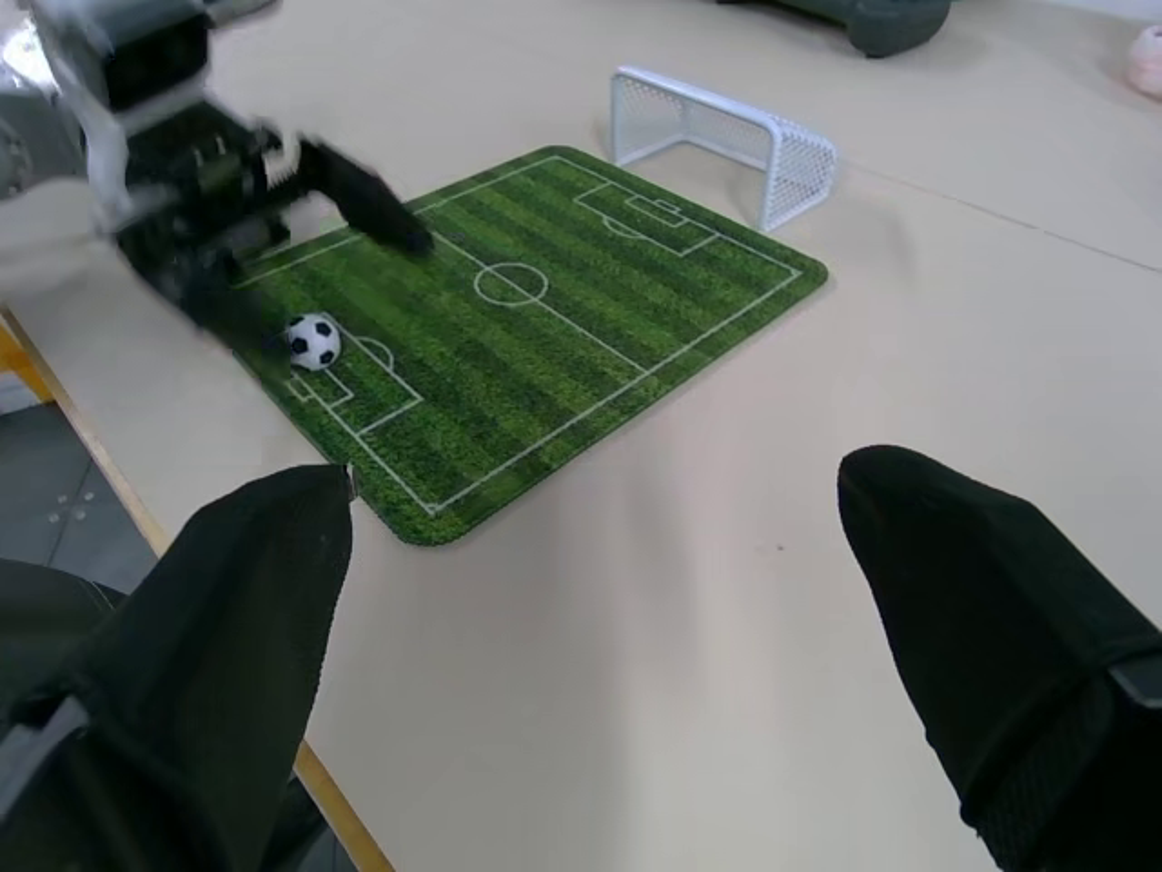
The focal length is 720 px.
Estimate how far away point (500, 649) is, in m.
0.211
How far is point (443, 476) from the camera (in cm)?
25.6
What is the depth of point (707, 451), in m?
0.265
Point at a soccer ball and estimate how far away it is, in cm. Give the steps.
Pixel: (313, 335)
Edge pixels: (313, 315), (313, 369)
Apparent span = 369 − 315 = 54 px
Actual span ≈ 2.2 cm
Depth = focal length × actual span / apparent span = 720 × 2.2 / 54 = 29.3 cm
